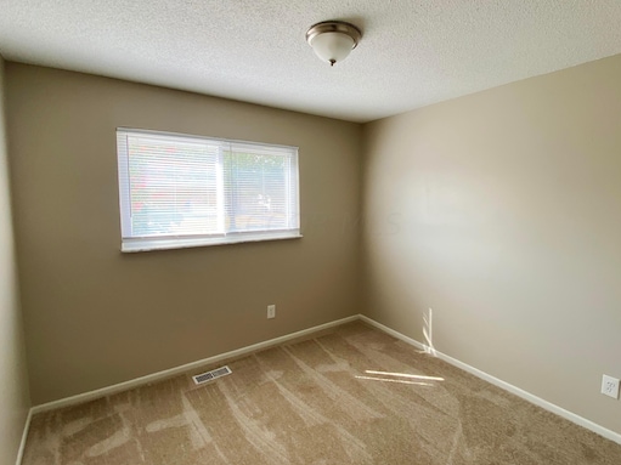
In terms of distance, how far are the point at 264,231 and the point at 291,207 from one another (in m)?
0.38

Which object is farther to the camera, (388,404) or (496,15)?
(388,404)

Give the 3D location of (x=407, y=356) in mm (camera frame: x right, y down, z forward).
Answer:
(905, 1140, 2799)

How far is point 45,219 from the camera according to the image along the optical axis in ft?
6.69

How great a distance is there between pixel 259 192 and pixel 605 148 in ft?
8.31

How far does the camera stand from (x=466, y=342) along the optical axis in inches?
100

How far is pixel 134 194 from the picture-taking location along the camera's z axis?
7.57ft

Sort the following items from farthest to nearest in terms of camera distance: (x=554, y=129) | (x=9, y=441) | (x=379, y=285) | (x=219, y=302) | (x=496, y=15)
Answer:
1. (x=379, y=285)
2. (x=219, y=302)
3. (x=554, y=129)
4. (x=9, y=441)
5. (x=496, y=15)

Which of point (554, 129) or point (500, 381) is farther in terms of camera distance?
point (500, 381)

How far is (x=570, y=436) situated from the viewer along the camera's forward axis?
1821mm

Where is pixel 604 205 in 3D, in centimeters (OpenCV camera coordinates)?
(178, -16, 175)

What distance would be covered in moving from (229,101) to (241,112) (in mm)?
129

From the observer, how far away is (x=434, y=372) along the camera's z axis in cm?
253

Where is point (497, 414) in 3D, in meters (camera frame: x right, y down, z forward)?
(1.26, 1.22, 2.02)

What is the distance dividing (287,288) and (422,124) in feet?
6.73

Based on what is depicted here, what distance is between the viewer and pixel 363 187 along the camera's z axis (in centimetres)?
345

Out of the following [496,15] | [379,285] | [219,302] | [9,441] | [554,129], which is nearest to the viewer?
[496,15]

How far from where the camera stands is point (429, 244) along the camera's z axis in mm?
2797

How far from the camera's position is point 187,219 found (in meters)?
2.52

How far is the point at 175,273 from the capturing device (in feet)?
8.16

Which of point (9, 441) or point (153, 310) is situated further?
point (153, 310)

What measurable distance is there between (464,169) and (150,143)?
2.51m

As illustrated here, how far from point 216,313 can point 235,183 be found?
1.16 metres
